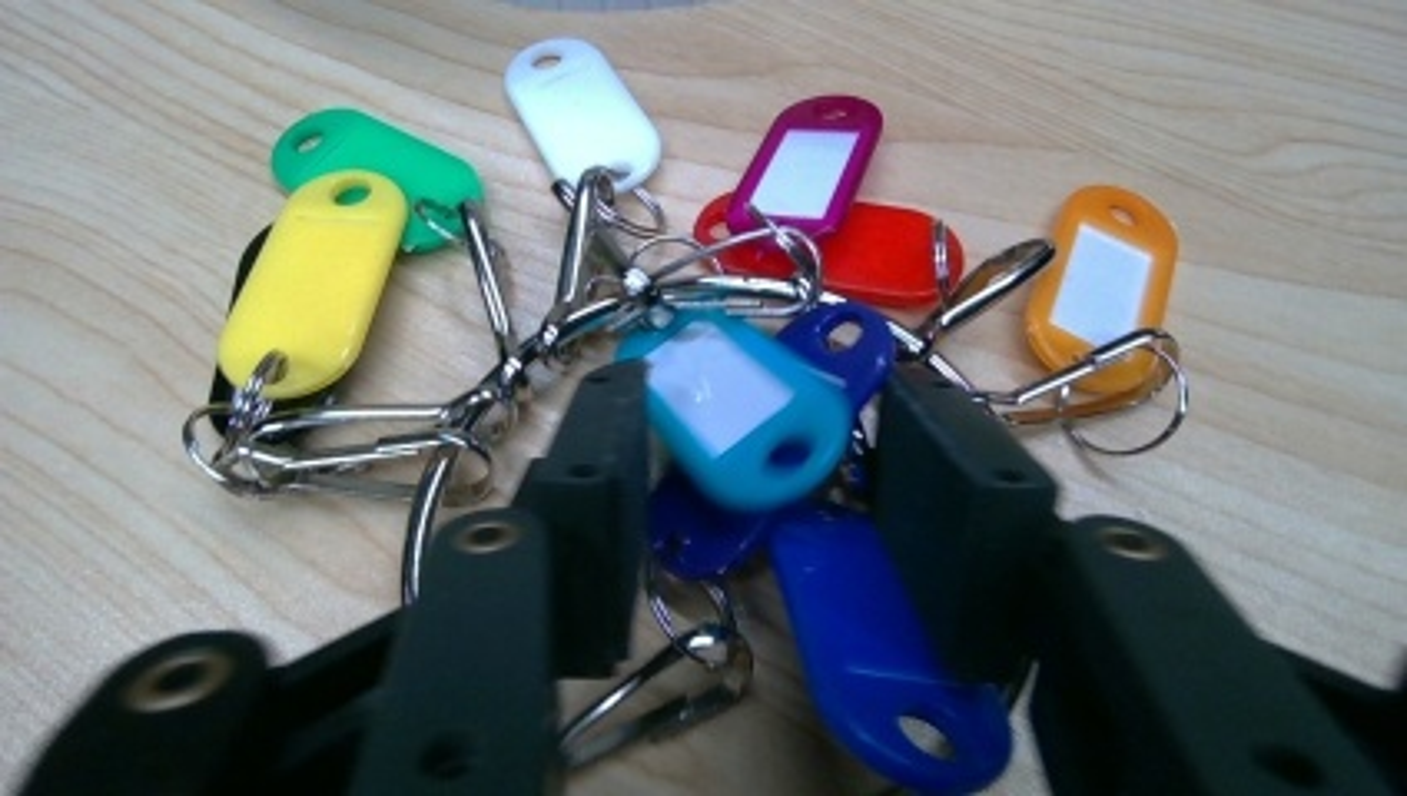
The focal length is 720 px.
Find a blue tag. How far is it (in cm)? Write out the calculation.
Location: (748, 416)
Edges: (675, 458), (786, 348)
Apparent size = sqrt((786 - 675)^2 + (458 - 348)^2) = 156 px
Real size: about 2.0 cm
Depth = focal length * real size / apparent size = 720 * 2.0 / 156 = 9.2 cm
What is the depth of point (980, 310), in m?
0.122
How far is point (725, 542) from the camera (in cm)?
9.4
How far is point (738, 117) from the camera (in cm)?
14.9
